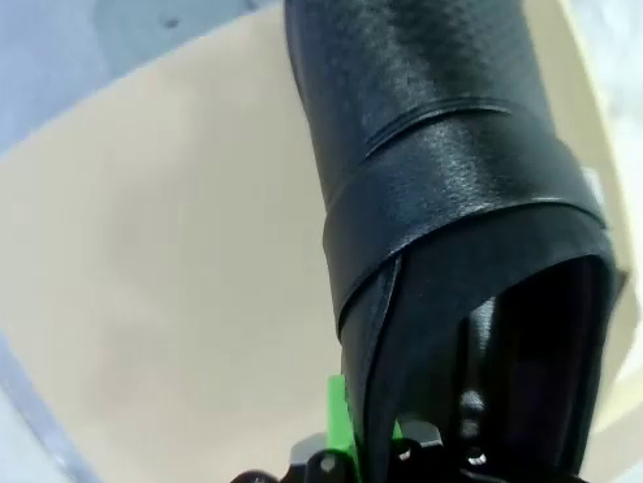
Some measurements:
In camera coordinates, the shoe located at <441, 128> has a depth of 0.095 m.
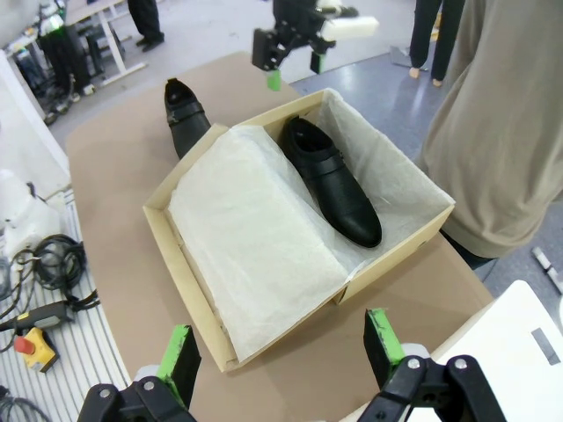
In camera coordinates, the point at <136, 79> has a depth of 2.154 m.
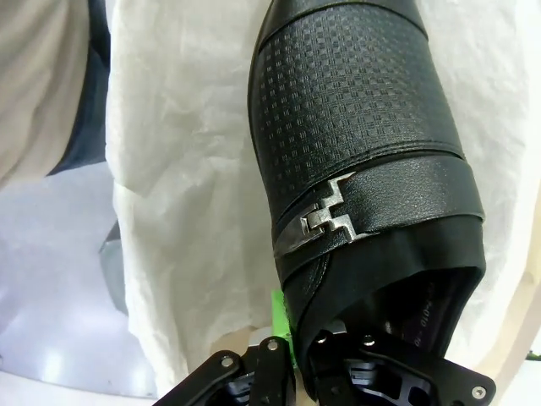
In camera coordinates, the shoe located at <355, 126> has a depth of 0.098 m.
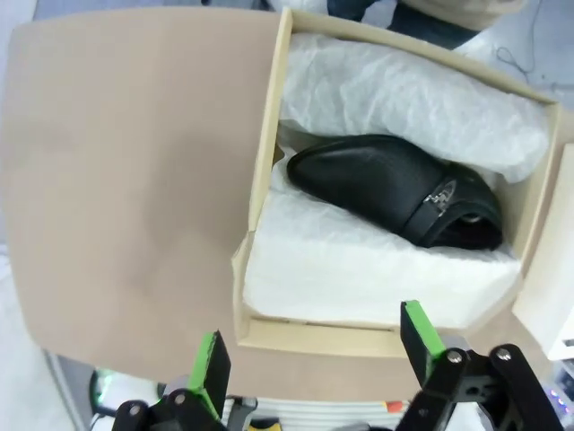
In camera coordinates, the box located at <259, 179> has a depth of 0.293 m.
